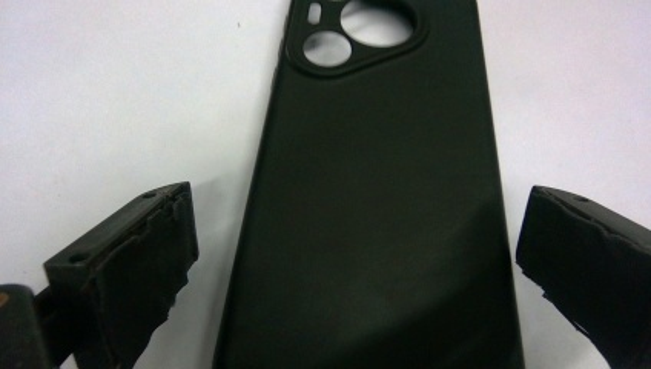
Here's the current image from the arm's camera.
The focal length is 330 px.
Input: Depth reading at the black phone case @ (376, 191)?
a. 4.7 centimeters
b. 9.8 centimeters
Output: b. 9.8 centimeters
Input: Depth reading at the spot at (172, 288)?
a. 7.4 centimeters
b. 4.5 centimeters
Output: a. 7.4 centimeters
Input: Depth reading at the spot at (349, 320)?
a. 12.6 centimeters
b. 20.5 centimeters
c. 7.8 centimeters
Output: c. 7.8 centimeters
